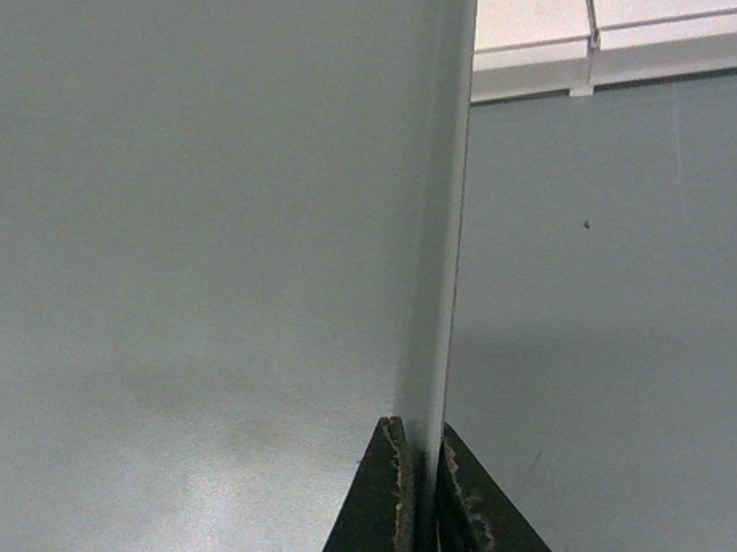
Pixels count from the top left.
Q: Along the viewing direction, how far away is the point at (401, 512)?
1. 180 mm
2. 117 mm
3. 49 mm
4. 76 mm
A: 4.
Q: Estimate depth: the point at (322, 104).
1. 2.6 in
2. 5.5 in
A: 2.
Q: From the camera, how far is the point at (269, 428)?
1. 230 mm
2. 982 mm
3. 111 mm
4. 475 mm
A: 3.
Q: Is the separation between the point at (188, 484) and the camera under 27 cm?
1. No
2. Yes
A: 2.
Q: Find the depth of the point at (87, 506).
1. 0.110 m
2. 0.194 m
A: 1.
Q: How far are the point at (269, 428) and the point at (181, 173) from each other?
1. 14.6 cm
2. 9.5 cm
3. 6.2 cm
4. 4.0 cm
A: 3.
